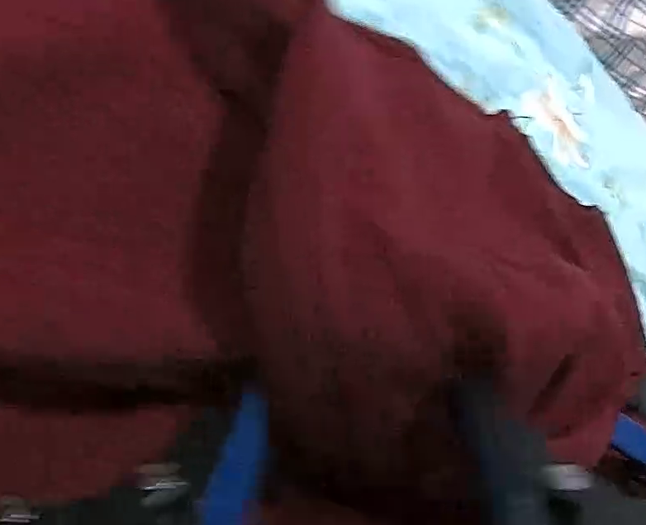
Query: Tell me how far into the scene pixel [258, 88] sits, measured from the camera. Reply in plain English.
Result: It's 17.1 centimetres away.
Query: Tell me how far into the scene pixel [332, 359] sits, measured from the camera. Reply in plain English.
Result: It's 11.5 centimetres away.
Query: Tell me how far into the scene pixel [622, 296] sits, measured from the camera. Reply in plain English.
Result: It's 32.2 centimetres away.
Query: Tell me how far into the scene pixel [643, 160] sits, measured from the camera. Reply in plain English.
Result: It's 60.7 centimetres away.
